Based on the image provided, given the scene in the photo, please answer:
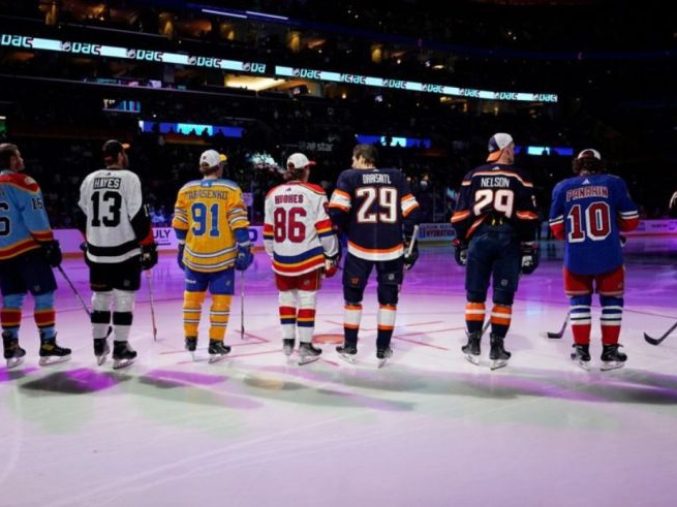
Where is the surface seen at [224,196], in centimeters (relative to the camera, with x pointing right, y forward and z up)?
(-95, 554, 48)

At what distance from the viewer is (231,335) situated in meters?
6.86

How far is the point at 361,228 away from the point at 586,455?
2.65m

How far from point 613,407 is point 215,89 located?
1156 inches

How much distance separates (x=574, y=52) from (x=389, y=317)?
43.4m

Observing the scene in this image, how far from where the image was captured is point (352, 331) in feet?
18.4

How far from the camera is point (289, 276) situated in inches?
219

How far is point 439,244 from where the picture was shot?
22.8m

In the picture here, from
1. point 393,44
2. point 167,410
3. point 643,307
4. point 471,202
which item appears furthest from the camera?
point 393,44

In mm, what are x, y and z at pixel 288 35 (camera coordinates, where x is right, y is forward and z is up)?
(-2966, 39571, 13019)

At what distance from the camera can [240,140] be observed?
28588mm

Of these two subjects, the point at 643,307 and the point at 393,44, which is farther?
the point at 393,44

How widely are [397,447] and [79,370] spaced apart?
298 centimetres

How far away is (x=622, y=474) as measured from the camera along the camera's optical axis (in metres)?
3.19

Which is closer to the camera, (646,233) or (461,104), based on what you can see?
(646,233)

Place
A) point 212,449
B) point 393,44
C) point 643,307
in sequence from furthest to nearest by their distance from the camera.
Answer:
point 393,44 → point 643,307 → point 212,449

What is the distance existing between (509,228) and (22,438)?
148 inches

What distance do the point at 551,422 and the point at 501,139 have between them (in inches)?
97.0

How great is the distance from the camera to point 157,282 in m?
11.7

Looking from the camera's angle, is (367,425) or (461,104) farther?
(461,104)

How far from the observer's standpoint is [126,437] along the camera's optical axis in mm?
3712

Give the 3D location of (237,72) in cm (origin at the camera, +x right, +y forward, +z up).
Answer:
(-508, 3318, 907)

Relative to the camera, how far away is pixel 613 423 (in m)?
3.98
